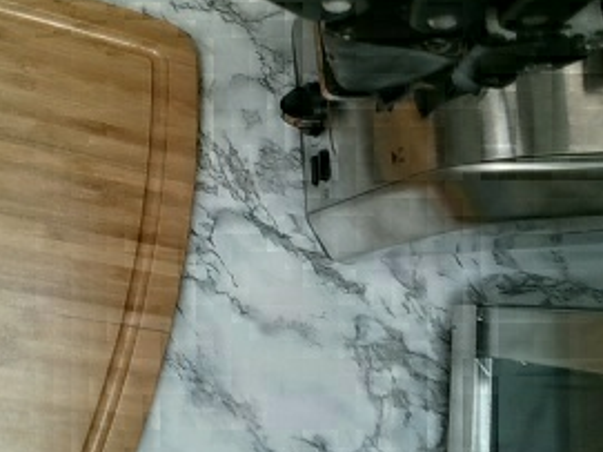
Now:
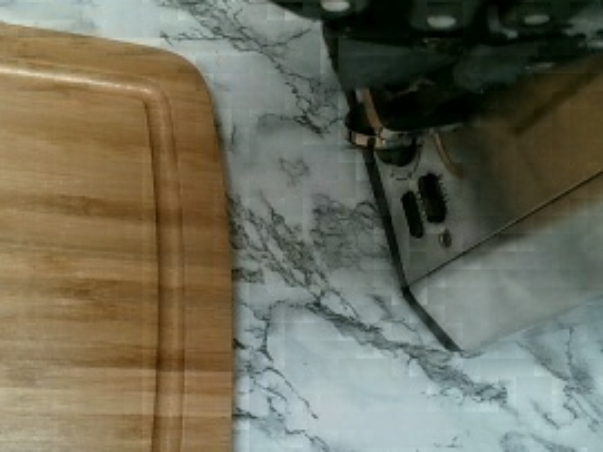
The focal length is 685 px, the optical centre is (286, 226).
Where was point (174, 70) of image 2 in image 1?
[175, 39]
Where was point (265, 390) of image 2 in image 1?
[207, 264]
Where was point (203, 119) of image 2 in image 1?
[190, 78]
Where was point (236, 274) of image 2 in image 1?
[199, 186]
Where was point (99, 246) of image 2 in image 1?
[110, 157]
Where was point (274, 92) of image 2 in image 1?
[246, 58]
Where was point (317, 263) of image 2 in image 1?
[255, 187]
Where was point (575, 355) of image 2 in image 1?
[418, 273]
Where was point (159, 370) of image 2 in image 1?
[139, 242]
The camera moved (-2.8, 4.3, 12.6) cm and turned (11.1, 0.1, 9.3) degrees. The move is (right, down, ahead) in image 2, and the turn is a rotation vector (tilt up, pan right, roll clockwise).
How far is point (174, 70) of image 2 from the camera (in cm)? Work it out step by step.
In image 1: (175, 39)
Lens distortion: small
With the camera's turn undone = (175, 39) rotated by (-11.1, -0.1, -9.3) degrees = (160, 195)
Disparity in y = 195 − 70 = 125 px
Pixels from centre = 195 − 226 = -31 px
Depth = (focal length × move down − pixels from centre × move ahead) / disparity = (685 × 4.3 − (-31) × 12.6) / 125 = (2945.5 − (-390.6)) / 125 = 3336.1 / 125 = 26.7 cm
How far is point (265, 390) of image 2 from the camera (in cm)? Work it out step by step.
In image 1: (207, 264)
Lens distortion: small
With the camera's turn undone = (207, 264) rotated by (-11.1, -0.1, -9.3) degrees = (222, 413)
Disparity in x = 222 − 265 = -43 px
Pixels from centre = 222 − 286 = -64 px
Depth = (focal length × move right − pixels from centre × move ahead) / disparity = (685 × (-2.8) − (-64) × 12.6) / (-43) = (-1918 − (-806.4)) / (-43) = -1111.6 / (-43) = 25.9 cm
